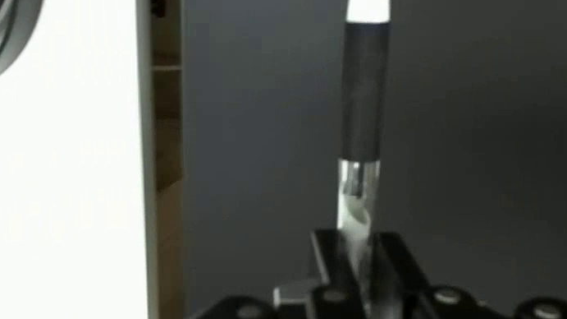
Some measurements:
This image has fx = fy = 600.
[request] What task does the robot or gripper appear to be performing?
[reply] The gripper appears to be grasping or holding a slender, pen-like object.
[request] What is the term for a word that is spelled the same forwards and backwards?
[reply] A palindrome
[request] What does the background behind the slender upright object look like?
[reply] A plain dark grey surface
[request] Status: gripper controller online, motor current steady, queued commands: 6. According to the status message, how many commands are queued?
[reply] There are 6 commands queued.
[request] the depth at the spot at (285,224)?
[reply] 33.9 cm
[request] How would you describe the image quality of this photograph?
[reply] Somewhat blurry, with an overexposed white area
